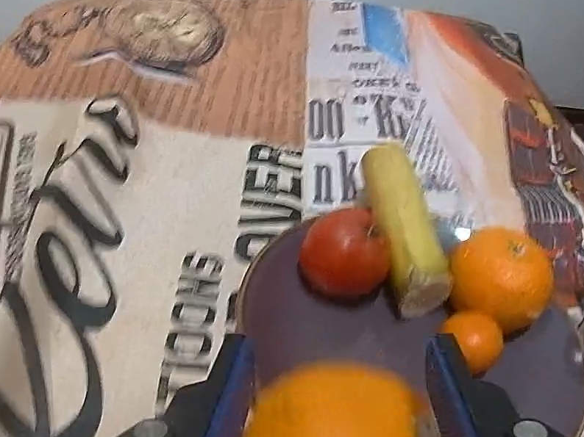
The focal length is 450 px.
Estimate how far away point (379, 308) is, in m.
0.245
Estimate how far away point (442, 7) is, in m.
1.316
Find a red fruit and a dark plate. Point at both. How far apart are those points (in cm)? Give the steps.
Red fruit: pixel (342, 252), depth ≈ 22.3 cm
Dark plate: pixel (293, 328), depth ≈ 21.6 cm
Offset across the image ≈ 4.4 cm
Depth offset = 22.3 - 21.6 = 0.7 cm
Total distance = √(offset across the image² + depth offset²) = √(4.4² + 0.7²) = 4.5 cm
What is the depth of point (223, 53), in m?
0.406
